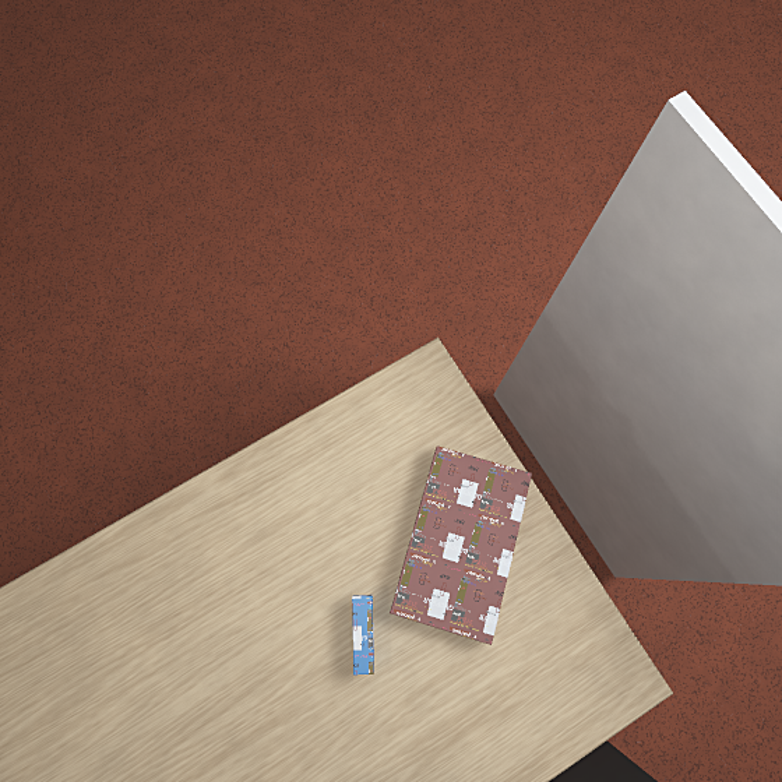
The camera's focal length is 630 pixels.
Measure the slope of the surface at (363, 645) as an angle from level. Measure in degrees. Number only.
0
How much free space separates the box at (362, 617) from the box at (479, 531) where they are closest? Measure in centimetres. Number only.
2.0
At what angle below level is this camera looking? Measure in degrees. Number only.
74
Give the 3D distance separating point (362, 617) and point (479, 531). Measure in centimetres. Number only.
16.7
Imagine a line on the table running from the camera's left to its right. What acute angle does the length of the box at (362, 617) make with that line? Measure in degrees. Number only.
88
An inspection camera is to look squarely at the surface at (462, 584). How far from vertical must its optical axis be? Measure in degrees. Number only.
0
